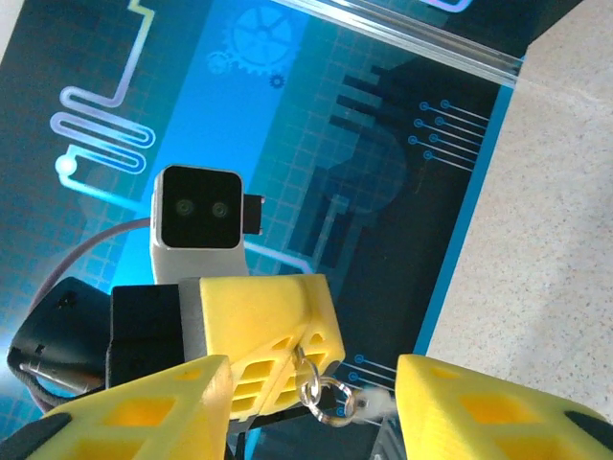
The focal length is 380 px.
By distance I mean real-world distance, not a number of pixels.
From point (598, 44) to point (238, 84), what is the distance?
0.577 m

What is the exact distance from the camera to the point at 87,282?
0.721 metres

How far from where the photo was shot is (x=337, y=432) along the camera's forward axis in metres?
0.727

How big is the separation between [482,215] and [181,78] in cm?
62.0

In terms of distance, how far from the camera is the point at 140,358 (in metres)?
0.156

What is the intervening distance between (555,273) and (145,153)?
2.303ft

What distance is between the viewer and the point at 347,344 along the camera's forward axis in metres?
0.739

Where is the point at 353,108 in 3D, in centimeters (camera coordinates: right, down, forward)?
(9.2, -25.0, 75.0)

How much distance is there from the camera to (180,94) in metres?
0.736

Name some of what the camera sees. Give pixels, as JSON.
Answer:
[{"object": "key ring", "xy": [323, 395]}]

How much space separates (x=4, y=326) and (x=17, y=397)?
0.448 feet

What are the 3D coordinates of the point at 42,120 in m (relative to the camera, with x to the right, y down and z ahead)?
(-0.514, -0.220, 0.719)

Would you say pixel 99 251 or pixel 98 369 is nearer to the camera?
pixel 98 369

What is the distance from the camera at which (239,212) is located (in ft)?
0.648

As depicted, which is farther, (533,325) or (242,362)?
(533,325)

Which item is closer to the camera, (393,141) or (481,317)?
(481,317)

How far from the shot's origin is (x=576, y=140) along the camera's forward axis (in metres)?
0.457

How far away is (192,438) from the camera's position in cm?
6.6
